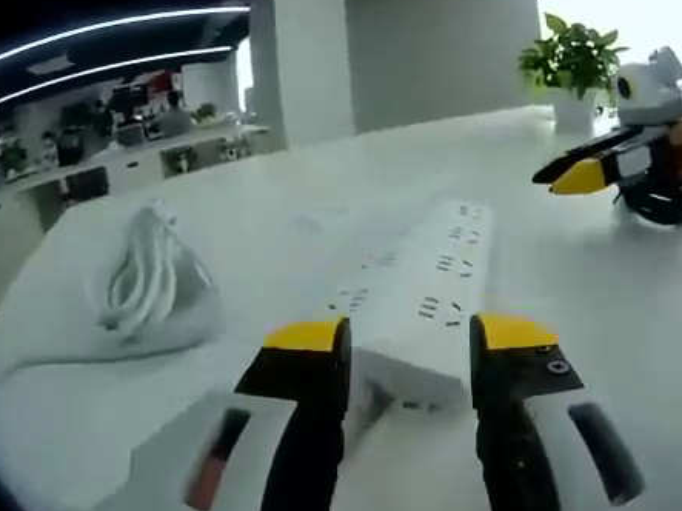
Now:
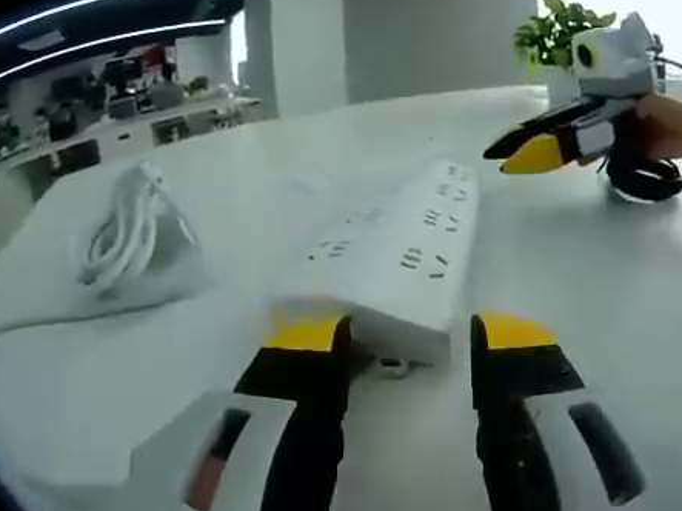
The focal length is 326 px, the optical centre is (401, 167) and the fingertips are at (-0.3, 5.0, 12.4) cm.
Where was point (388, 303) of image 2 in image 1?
[406, 349]
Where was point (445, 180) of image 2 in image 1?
[457, 220]
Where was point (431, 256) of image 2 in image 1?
[447, 303]
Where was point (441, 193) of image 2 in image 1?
[454, 234]
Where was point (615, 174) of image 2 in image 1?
[632, 199]
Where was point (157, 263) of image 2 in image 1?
[178, 307]
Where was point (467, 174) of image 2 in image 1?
[479, 211]
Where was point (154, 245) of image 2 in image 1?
[175, 292]
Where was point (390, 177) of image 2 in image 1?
[401, 214]
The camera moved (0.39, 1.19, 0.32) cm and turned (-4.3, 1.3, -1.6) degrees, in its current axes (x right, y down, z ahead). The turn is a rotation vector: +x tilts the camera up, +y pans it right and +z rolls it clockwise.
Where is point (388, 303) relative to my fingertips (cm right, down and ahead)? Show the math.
In image 1: (406, 349)
Lens distortion: too large to triangulate
Estimated depth ≈ 12.2 cm
Right of the camera ≈ -0.5 cm
Down from the camera ≈ 5.4 cm
Offset = (right, down, depth) - fingertips = (-0.5, 5.4, 12.2) - (-0.3, 5.0, 12.4) = (-0.2, 0.4, -0.2) cm
Between the fingers? yes
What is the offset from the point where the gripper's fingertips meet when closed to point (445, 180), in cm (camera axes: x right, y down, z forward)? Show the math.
In image 1: (457, 220)
Lens distortion: too large to triangulate
Estimated depth ≈ 24.7 cm
Right of the camera = (x - centre x) · depth / focal length = (445 - 401) · 24.7 / 326 = 3.3 cm
Down from the camera = (y - centre y) · depth / focal length = (180 - 167) · 24.7 / 326 = 1.0 cm
Offset = (right, down, depth) - fingertips = (3.3, 1.0, 24.7) - (-0.3, 5.0, 12.4) = (3.6, -4.0, 12.3) cm
Between the fingers? no
